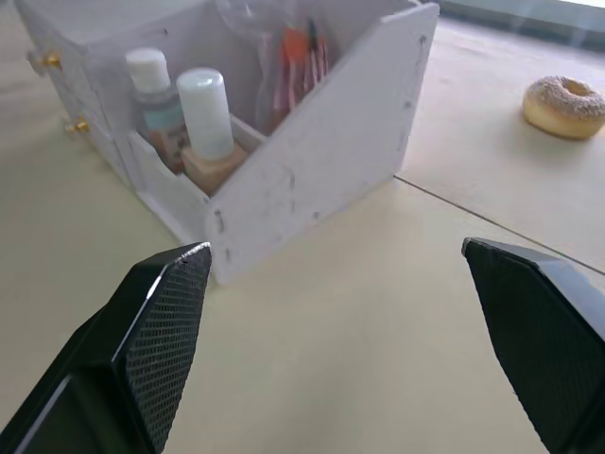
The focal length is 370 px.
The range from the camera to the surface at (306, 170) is 243 mm.
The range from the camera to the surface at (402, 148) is 320 mm.
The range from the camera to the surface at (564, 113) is 364 mm.
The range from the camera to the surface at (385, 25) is 210 mm.
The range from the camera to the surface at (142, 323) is 62 mm.
